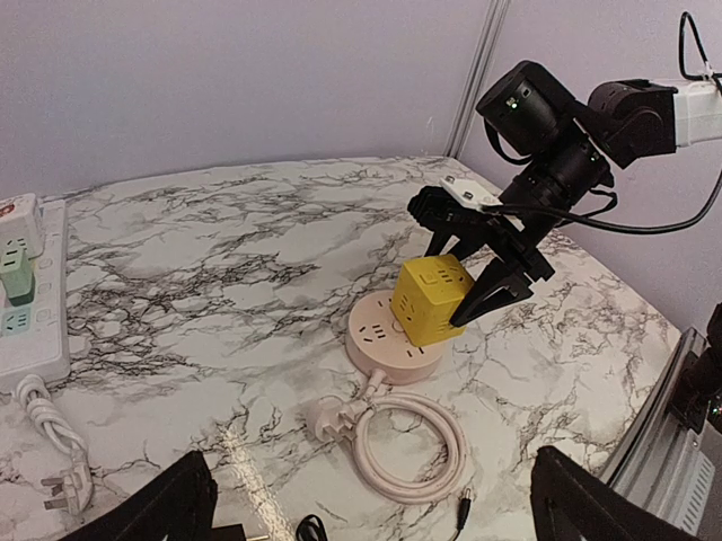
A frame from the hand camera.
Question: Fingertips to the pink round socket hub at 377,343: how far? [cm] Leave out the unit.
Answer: 26.0

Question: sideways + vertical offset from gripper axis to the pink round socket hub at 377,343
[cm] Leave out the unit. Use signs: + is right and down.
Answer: 0.7, 11.5

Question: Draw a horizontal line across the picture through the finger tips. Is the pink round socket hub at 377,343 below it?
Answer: no

